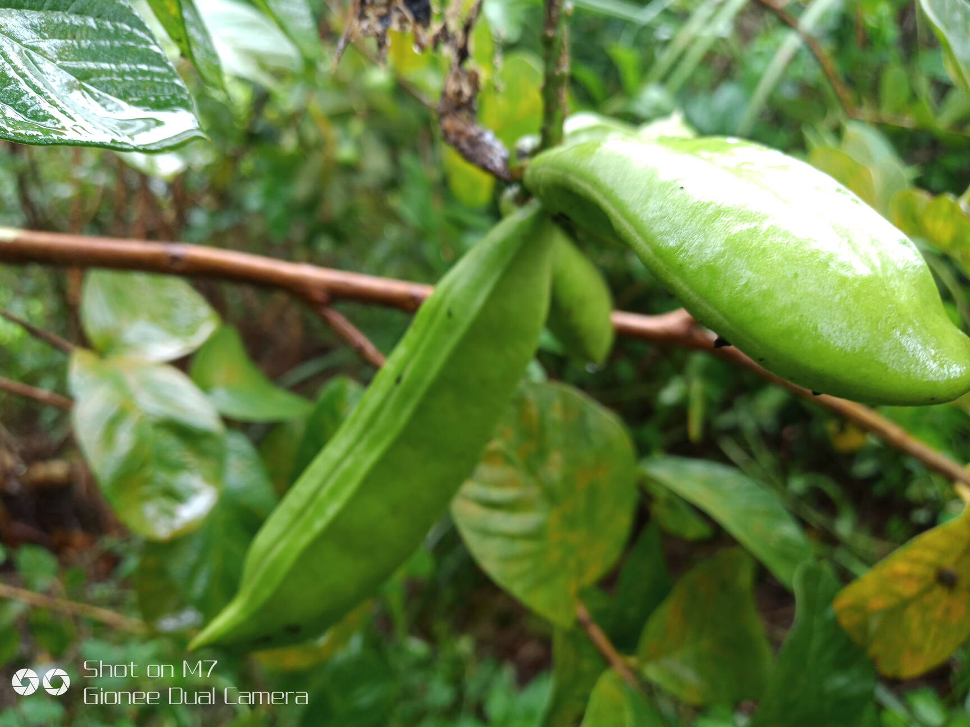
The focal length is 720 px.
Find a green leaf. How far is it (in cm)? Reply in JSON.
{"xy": [549, 498], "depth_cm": 24.1}
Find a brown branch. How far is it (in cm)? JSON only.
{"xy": [606, 647], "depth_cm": 24.5}
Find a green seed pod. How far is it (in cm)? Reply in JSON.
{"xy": [397, 444], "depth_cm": 18.8}
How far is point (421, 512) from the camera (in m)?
0.195
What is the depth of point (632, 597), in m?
0.259
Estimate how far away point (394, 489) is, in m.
0.191
